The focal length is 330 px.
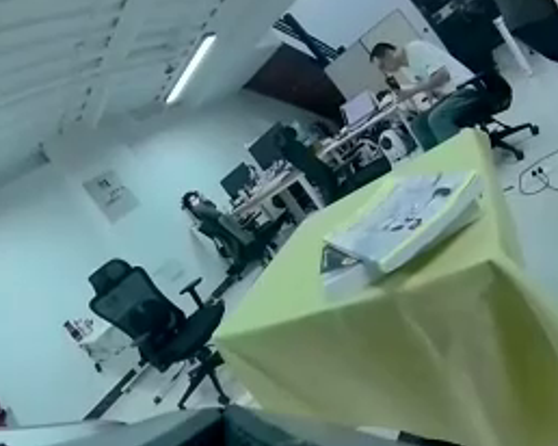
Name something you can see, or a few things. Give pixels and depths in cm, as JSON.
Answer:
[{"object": "books", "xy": [403, 219], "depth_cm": 48.7}]

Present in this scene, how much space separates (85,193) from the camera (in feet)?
11.464

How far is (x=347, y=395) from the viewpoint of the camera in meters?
0.582

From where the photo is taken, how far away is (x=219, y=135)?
5.199 meters

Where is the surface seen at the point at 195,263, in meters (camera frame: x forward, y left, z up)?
(4.047, 1.054, -0.506)

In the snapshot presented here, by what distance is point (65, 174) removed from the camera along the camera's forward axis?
11.241 ft

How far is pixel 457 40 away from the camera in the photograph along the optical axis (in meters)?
2.255

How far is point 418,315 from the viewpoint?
0.435m

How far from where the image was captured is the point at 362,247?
49.9 cm

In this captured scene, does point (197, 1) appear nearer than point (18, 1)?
No

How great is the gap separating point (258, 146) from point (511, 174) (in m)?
2.772

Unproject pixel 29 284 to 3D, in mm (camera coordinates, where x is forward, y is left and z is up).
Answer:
(2765, 2585, -613)

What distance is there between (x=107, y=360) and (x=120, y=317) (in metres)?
1.398

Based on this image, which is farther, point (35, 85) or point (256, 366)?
point (35, 85)

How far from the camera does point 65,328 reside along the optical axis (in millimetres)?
2842

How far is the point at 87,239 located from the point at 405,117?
3.436 metres

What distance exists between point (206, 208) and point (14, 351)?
245.2 centimetres

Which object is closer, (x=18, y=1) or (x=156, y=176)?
(x=18, y=1)
